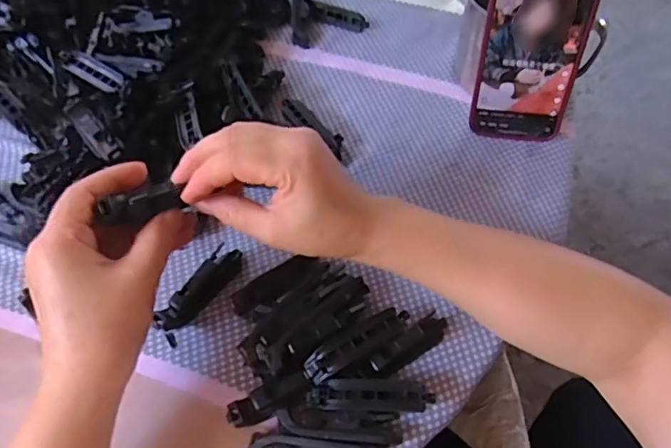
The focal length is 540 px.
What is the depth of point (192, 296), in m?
0.354
